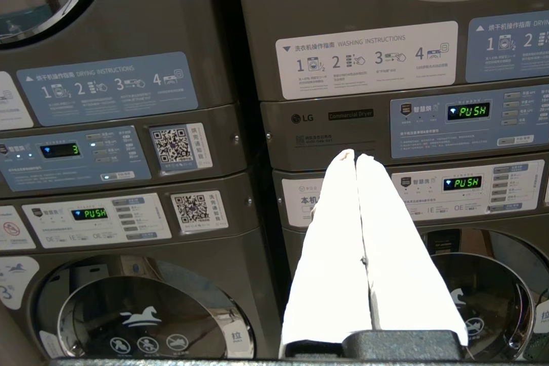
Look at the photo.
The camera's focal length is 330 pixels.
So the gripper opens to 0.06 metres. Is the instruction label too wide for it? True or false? true
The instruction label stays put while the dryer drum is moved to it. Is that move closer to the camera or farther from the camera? closer
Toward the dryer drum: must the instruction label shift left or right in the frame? left
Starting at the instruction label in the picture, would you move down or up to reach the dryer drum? down
